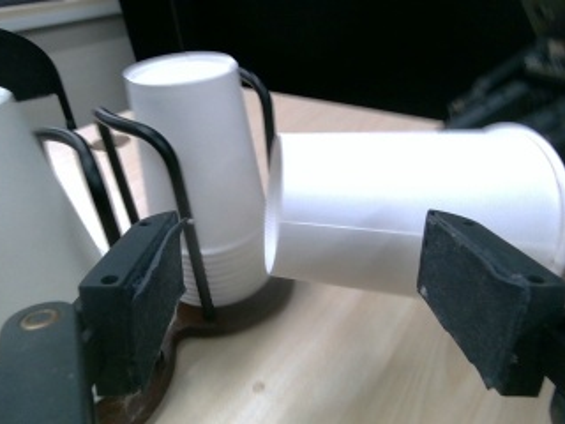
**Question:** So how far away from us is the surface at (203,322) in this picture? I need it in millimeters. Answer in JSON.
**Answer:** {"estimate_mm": 222}

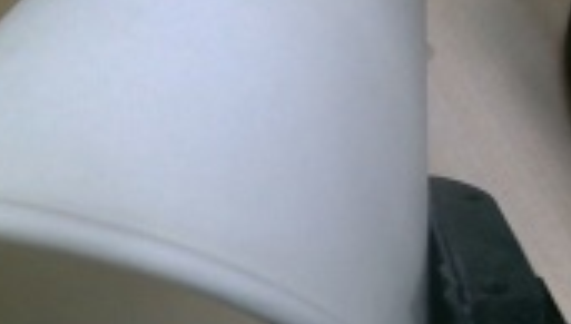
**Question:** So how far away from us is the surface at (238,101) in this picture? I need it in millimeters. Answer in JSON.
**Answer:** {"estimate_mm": 64}

